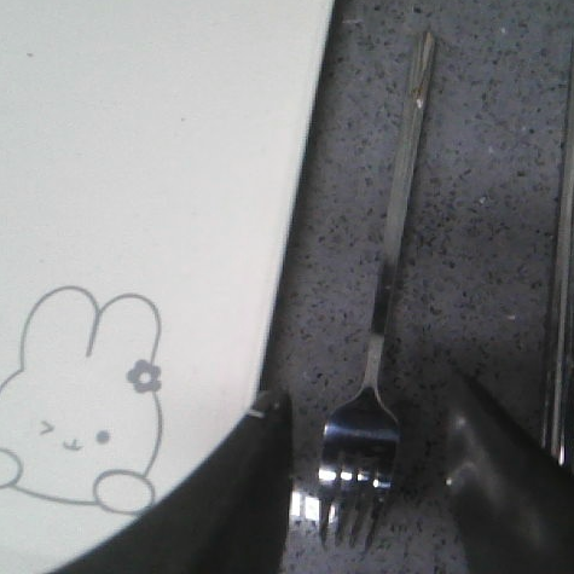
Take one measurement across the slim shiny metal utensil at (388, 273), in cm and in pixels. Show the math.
Real size ≈ 18.5 cm
Endpoints: (345, 535), (428, 32)
Size in the image = sqrt((428 - 345)^2 + (535 - 32)^2) = 510 px
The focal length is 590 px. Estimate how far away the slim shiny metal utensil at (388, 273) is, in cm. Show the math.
Distance from the camera = focal length * real size / size in the image = 590 * 18.5 / 510 = 21.4 cm
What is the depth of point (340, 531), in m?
0.198
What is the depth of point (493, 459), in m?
0.086
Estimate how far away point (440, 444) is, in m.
0.204
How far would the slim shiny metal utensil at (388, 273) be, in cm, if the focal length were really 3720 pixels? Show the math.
Distance from the camera = focal length * real size / size in the image = 3720 * 18.5 / 510 = 134.9 cm
